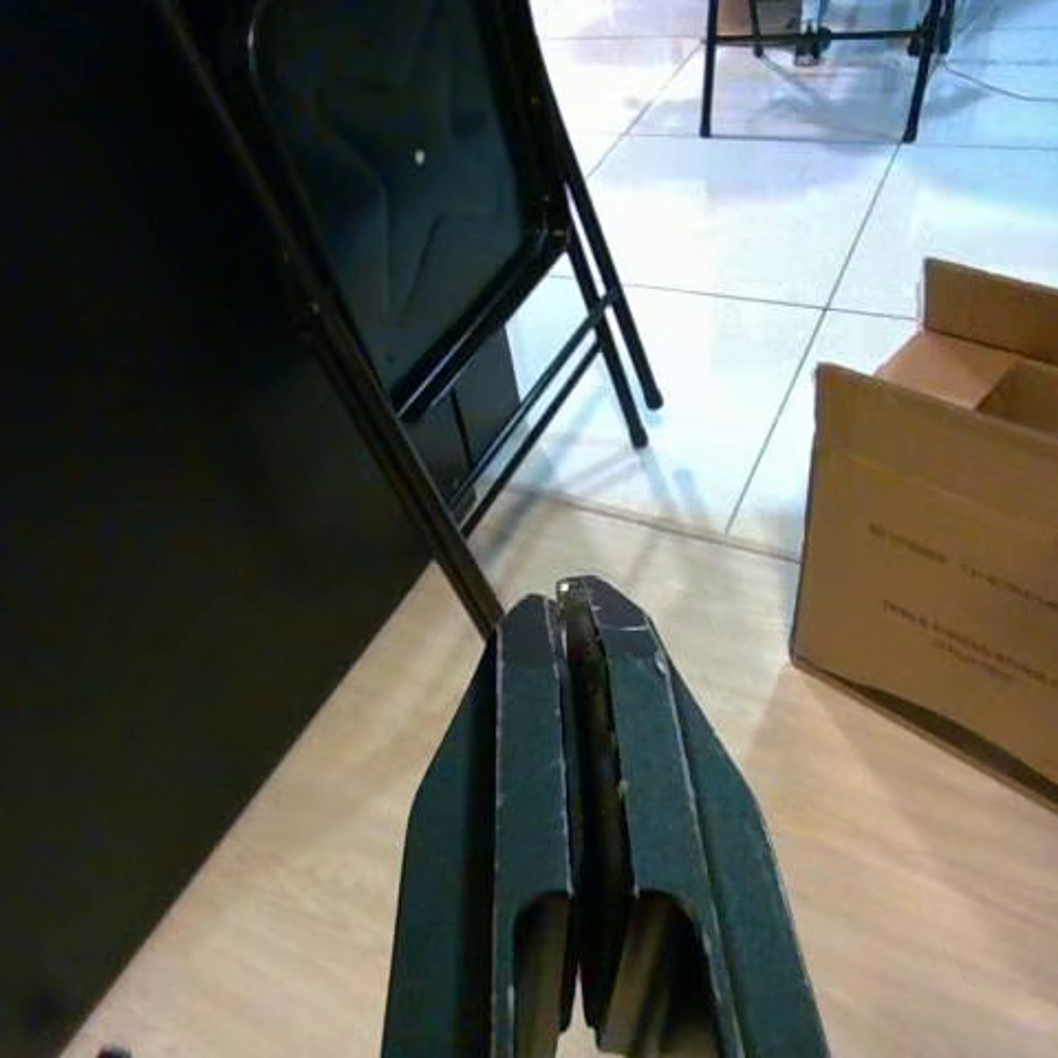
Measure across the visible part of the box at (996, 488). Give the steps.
Actual span ≈ 42.8 cm
Edges: (996, 276), (996, 768)
Apparent span = 768 − 276 = 492 px
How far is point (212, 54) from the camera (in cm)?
59.2
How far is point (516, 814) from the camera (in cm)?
6.9
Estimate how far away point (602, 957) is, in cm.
6.9
